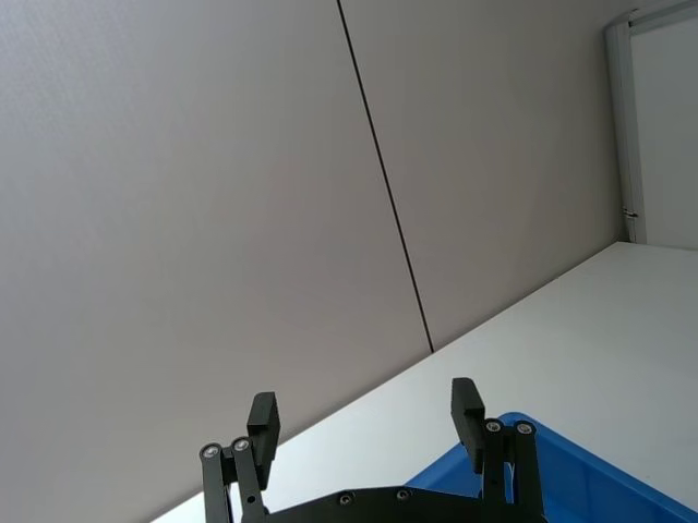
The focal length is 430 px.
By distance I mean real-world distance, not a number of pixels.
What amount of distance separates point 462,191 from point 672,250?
0.38 meters

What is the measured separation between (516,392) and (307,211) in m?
0.31

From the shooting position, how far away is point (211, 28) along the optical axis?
42.1 centimetres

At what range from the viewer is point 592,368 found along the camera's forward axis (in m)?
0.48

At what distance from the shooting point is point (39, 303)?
0.39 metres

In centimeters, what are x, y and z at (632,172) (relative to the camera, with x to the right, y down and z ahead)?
(45.8, -13.5, 69.3)

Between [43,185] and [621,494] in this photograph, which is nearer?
[621,494]

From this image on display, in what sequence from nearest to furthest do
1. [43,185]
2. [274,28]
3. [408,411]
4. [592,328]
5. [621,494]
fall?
[621,494]
[43,185]
[274,28]
[408,411]
[592,328]

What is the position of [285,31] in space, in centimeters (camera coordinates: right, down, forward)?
(-7.0, -23.8, 45.4)

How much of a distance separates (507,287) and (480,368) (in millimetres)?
175

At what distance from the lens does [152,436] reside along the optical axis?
45.0 cm

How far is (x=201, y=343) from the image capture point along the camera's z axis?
1.514 feet

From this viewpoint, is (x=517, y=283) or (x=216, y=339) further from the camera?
(x=517, y=283)

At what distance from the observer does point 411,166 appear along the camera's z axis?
0.55m

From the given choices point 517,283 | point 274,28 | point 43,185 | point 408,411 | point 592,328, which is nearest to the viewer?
point 43,185

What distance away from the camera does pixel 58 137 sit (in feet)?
1.24

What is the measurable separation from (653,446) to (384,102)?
44.1cm

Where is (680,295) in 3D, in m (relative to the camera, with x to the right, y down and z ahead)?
(0.434, 0.053, 0.561)

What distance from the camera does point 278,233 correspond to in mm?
483

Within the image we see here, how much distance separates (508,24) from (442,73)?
0.13 metres

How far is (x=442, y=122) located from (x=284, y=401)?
404 millimetres

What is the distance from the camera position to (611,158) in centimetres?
72.0

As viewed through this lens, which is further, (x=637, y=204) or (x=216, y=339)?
(x=637, y=204)
